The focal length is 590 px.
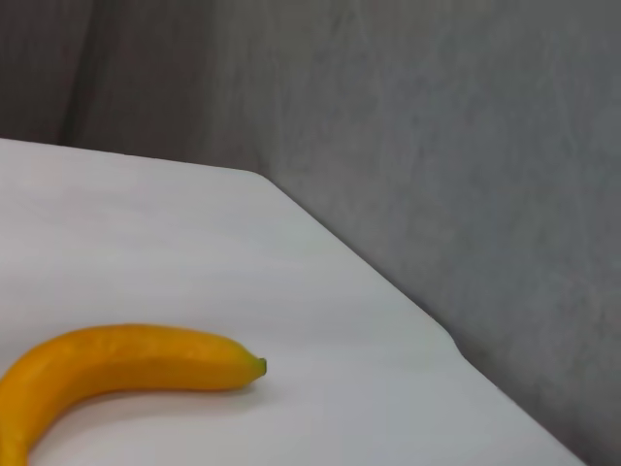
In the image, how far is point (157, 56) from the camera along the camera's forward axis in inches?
50.40

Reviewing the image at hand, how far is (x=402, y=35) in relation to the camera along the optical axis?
2.505ft

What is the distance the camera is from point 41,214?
1.934 ft

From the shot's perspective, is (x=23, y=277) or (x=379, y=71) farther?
(x=379, y=71)

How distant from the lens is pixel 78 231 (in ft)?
1.92

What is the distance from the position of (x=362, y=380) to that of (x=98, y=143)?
1.20 m

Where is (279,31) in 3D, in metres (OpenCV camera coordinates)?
(-0.060, -0.329, 0.958)

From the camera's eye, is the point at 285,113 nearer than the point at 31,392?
No

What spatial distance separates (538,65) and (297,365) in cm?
39.8

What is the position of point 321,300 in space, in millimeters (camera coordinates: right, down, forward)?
(5, 72, 635)

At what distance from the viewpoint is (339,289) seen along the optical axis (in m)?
0.68

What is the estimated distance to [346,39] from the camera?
2.756ft

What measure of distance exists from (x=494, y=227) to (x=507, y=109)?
0.13 meters

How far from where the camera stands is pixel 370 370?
0.55 m

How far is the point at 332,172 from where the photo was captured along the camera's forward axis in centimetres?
85.9

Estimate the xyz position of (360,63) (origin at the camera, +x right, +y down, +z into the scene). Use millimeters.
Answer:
(60, -237, 819)

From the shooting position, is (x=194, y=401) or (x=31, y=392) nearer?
(x=31, y=392)

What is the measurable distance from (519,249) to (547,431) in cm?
18.4

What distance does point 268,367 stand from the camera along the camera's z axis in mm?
490

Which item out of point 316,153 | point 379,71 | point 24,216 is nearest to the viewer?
point 24,216

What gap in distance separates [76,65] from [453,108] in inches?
44.42

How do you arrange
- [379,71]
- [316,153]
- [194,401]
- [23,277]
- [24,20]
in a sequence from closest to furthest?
[194,401] < [23,277] < [379,71] < [316,153] < [24,20]

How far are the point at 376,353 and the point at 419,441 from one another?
11.1 centimetres
